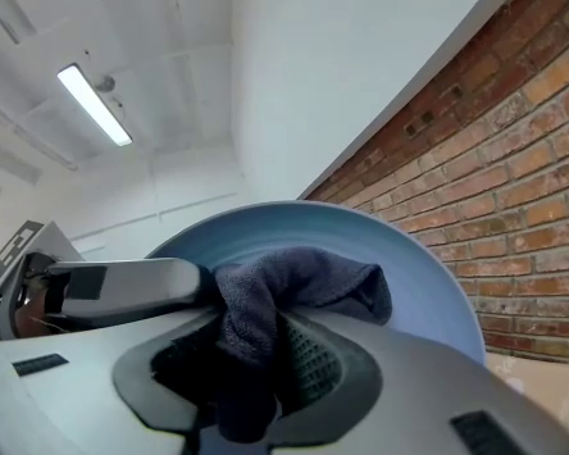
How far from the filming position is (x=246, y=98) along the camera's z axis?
1.70 m

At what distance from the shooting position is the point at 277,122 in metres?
1.22

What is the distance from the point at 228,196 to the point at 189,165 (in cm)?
93.6

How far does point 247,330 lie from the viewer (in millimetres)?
88

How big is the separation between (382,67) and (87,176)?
445.9 centimetres

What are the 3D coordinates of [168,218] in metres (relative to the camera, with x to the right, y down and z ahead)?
(-1.864, -0.112, 2.772)

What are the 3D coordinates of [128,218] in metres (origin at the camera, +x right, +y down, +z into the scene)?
(-2.565, -0.087, 2.581)

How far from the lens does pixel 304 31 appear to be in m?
0.60

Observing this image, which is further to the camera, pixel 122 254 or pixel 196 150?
pixel 196 150

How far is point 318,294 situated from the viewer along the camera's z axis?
108 millimetres

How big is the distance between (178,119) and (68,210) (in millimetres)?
2775

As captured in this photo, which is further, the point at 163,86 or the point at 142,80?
the point at 163,86

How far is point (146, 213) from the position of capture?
2679 millimetres

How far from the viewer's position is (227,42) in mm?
1526

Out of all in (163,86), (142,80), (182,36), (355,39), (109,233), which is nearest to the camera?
(355,39)

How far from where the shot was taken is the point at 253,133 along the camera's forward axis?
189.7 centimetres

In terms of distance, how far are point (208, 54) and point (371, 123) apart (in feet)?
7.33

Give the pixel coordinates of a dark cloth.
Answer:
[283, 295]
